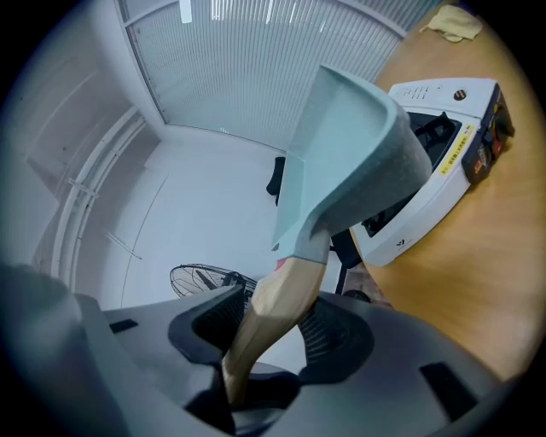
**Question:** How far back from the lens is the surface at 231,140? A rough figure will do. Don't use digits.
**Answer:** One hundred two centimetres

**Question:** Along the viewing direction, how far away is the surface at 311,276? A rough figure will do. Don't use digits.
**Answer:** Seven centimetres

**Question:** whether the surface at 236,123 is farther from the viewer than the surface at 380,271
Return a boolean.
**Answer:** True

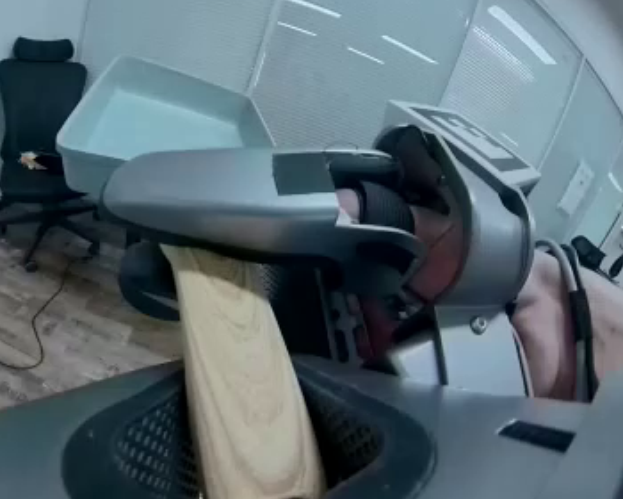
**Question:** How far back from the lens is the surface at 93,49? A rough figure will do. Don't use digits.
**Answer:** Ninety-three centimetres

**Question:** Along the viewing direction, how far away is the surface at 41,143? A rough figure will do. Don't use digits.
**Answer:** Eighty-eight centimetres

